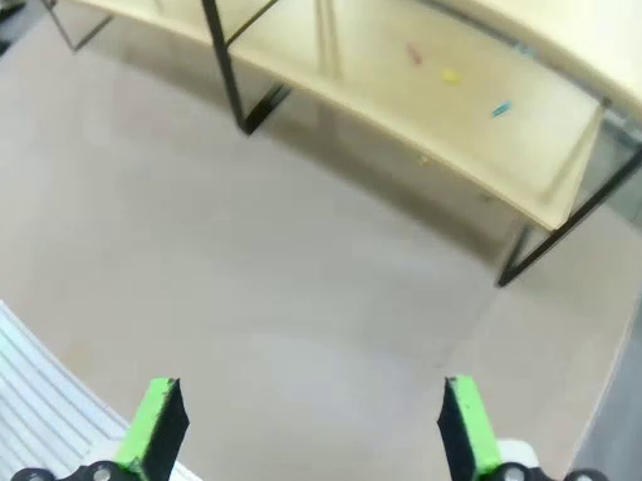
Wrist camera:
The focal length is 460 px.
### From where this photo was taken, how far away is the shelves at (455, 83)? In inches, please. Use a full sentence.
The range from the camera to the shelves at (455, 83) is 17.7 inches.

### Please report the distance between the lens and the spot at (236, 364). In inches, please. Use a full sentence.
The distance between the lens and the spot at (236, 364) is 19.9 inches.

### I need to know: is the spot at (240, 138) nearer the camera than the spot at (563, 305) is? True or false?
False

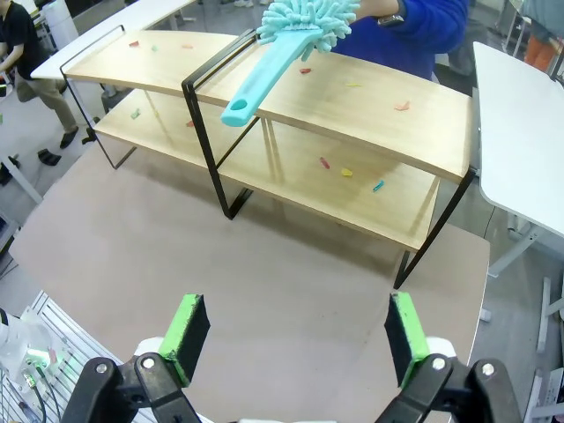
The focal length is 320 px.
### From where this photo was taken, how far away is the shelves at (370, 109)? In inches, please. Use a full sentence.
The range from the camera to the shelves at (370, 109) is 15.8 inches.

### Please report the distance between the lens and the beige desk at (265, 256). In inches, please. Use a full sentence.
The distance between the lens and the beige desk at (265, 256) is 26.3 inches.

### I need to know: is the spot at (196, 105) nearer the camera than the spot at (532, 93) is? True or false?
True

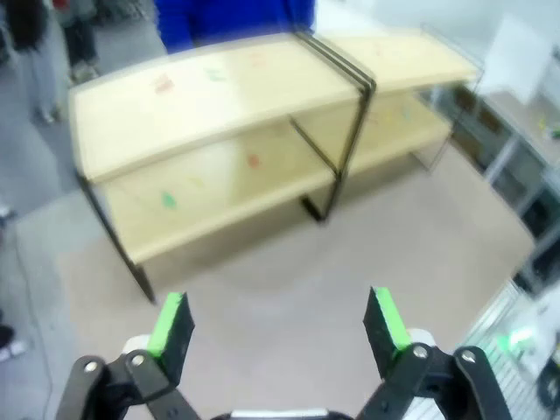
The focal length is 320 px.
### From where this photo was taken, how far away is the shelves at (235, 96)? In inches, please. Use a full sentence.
The range from the camera to the shelves at (235, 96) is 15.6 inches.

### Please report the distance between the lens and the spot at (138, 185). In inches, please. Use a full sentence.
The distance between the lens and the spot at (138, 185) is 20.7 inches.

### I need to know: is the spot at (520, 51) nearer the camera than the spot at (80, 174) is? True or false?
False

